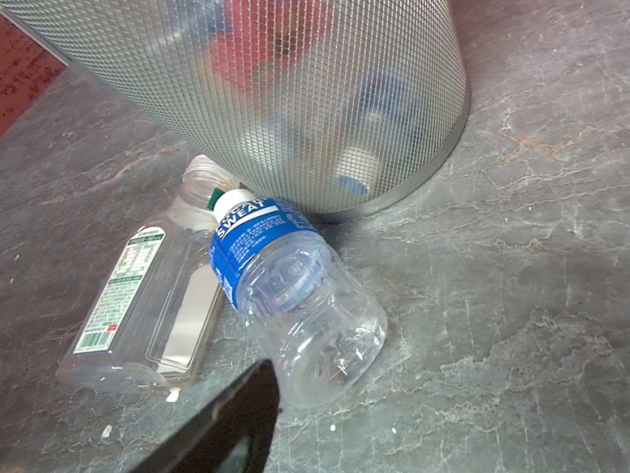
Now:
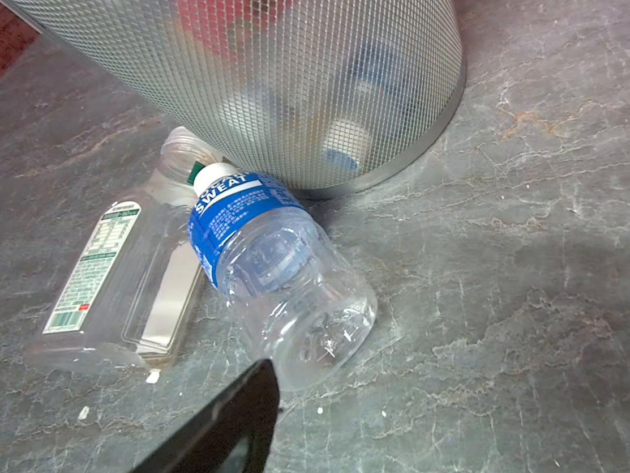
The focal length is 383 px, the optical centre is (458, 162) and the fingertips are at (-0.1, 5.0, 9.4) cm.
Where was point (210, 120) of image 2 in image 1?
[232, 151]
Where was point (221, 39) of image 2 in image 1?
[246, 79]
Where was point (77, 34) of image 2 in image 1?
[117, 77]
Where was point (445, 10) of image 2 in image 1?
[449, 44]
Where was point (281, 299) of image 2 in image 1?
[298, 319]
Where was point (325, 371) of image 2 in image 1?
[337, 389]
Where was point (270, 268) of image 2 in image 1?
[286, 289]
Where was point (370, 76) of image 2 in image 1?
[380, 108]
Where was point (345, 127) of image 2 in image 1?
[356, 155]
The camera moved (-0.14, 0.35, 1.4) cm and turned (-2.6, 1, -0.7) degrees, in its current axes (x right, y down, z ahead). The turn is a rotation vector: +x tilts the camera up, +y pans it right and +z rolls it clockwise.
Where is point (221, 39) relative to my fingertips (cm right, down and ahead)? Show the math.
In image 1: (246, 79)
Lens distortion: small, but non-square pixels can throw off triangulation
Depth ~ 17.7 cm
Right of the camera ~ -11.0 cm
Down from the camera ~ -5.4 cm
From the fingertips = (right, down, depth) - fingertips = (-11.0, -5.4, 17.7) - (-0.1, 5.0, 9.4) = (-10.9, -10.4, 8.3) cm
Would closing now pinch that exact spot? no
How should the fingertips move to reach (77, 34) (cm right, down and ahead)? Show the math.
In image 1: (117, 77)
Lens distortion: small
Corrected for the turn = (117, 77) rotated by (2.6, -1, 0.7) degrees = (102, 53)
Parallax in x = 102 - 77 = 25 px
Pixels from centre = 102 - 458 = -356 px
Depth = (focal length * move right - pixels from centre * move ahead) / parallax = (383 * (-0.14) - (-356) * 1.4) / 25 = (-53.62 - (-498.4)) / 25 = 444.78 / 25 = 17.8 cm
Right of the camera ~ -17.8 cm
Down from the camera ~ -5.6 cm
From the fingertips = (right, down, depth) - fingertips = (-17.8, -5.6, 17.8) - (-0.1, 5.0, 9.4) = (-17.7, -10.6, 8.4) cm
Would closing now pinch that exact spot? no
